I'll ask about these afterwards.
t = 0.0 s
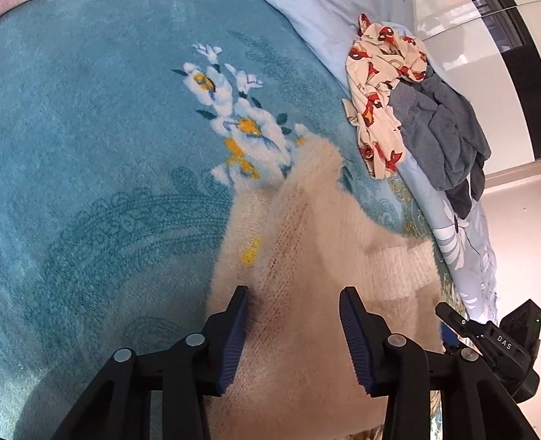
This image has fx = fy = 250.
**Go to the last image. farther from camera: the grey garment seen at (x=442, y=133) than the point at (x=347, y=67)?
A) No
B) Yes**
B

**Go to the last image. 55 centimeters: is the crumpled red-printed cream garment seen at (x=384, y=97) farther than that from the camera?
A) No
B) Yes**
A

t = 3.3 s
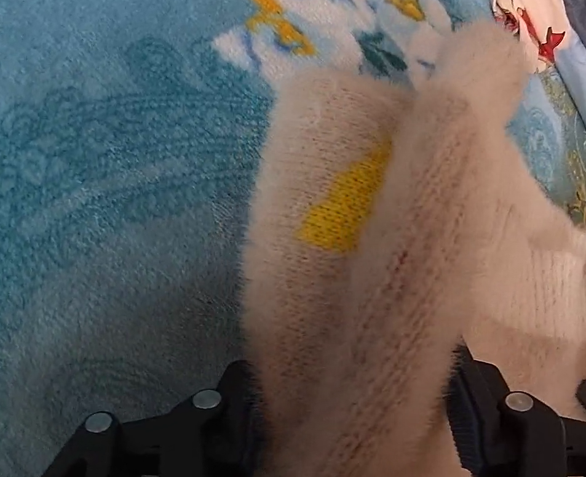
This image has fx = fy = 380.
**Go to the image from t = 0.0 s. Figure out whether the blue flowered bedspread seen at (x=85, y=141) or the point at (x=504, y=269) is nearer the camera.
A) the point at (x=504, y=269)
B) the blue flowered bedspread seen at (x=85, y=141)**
B

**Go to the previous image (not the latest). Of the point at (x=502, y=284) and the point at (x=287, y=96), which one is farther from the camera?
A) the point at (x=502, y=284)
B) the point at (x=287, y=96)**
A

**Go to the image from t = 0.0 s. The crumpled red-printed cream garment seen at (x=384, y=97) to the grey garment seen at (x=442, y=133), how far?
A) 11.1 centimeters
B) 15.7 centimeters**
B

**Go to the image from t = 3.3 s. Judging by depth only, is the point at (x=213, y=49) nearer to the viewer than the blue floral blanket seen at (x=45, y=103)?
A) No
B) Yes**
A

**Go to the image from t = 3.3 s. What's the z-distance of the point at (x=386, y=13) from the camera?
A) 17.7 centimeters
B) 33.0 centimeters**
A

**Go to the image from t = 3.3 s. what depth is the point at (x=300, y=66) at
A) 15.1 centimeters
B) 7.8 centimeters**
A

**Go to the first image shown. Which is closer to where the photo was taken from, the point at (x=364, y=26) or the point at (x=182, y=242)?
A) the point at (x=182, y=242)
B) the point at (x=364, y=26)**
A

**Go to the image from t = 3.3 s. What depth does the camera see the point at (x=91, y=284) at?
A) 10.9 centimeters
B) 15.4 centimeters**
A

